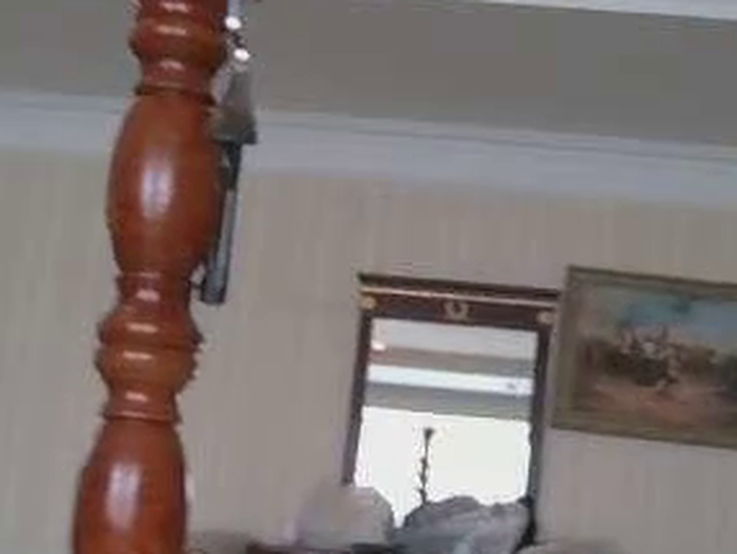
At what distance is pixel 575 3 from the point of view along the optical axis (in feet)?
9.884

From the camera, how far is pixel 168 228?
72.3cm

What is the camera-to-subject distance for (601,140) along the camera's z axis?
3.942m

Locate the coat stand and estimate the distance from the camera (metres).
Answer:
[163, 207], 0.722 metres

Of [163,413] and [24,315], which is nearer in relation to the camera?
[163,413]

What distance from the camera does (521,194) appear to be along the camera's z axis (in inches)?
156.07

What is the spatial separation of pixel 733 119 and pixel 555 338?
996 mm

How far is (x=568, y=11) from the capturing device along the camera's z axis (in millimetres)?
3072

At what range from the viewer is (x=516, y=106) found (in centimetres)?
375.3

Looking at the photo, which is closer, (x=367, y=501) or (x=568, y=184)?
(x=367, y=501)

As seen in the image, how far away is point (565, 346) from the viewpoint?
3.778 metres

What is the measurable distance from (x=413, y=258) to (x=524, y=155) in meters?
0.591

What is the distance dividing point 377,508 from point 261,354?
0.817m

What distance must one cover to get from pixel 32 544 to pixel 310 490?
1.072 metres

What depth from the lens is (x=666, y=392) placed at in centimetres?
370.9

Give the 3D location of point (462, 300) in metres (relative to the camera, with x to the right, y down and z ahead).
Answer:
(0.352, 0.092, 3.791)

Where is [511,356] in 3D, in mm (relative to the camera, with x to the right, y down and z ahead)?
(533, 301, 3753)

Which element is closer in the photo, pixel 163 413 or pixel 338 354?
pixel 163 413
